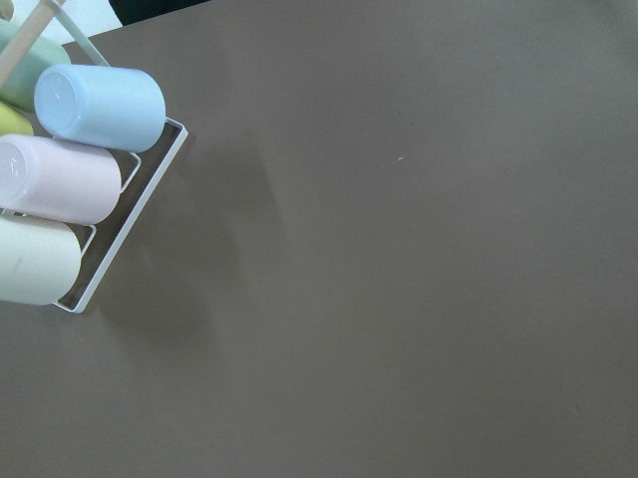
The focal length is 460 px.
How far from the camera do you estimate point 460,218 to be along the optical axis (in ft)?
1.582

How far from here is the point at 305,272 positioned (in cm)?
47.4

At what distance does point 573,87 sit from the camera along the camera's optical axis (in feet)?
1.694

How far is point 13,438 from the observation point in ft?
1.454

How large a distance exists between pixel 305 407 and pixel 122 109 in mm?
314

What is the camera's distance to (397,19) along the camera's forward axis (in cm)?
54.8

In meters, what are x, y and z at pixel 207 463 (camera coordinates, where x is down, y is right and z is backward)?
(0.206, -0.104, -0.430)

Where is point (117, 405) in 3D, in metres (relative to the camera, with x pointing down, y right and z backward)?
(0.159, -0.195, -0.447)

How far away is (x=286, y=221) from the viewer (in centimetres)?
48.9

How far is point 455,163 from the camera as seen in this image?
1.635 ft

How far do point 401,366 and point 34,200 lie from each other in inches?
13.70

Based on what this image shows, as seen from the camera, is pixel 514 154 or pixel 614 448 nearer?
pixel 614 448

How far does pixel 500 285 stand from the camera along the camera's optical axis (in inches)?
18.21

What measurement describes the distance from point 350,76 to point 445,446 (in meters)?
0.401

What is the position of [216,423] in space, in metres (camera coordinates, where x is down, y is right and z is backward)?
(0.173, -0.097, -0.439)

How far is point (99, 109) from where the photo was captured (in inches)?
14.77

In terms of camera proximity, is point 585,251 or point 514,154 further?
point 514,154

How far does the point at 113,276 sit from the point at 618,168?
1.781 feet

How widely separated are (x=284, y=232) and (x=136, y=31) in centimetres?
31.6

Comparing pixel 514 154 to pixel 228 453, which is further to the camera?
pixel 514 154

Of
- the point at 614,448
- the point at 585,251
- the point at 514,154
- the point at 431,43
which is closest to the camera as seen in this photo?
the point at 614,448

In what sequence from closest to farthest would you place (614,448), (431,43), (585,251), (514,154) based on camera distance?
(614,448) → (585,251) → (514,154) → (431,43)

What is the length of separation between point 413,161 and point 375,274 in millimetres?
131
